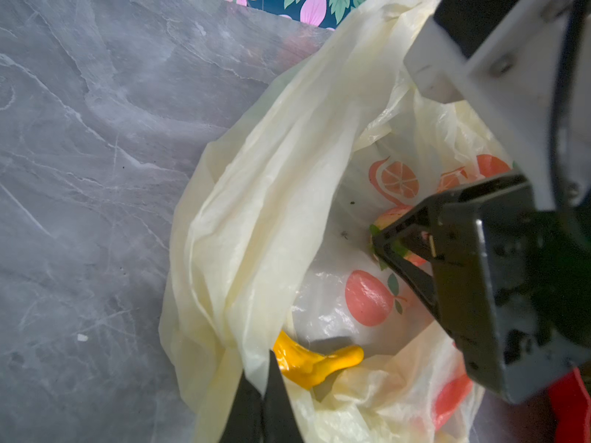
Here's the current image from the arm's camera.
Prompt: Pixel (28, 355) from pixel (483, 336), distance (meters)? Reply in plain English.
Response: Around 0.214 meters.

Prompt: Pixel (464, 206) from pixel (85, 212), distance (meters)? Reply in plain English.
Response: Around 0.216 meters.

Prompt: Pixel (92, 305) from pixel (141, 401), distance (meters)? Reply in plain English.
Response: Around 0.061 meters.

Prompt: Is the separation between pixel (92, 305) and the camera under 0.07 meters?
Response: No.

Prompt: Which is closest to the camera between pixel (464, 206) and pixel (28, 355)? Reply in plain English.
Response: Pixel (464, 206), it seems.

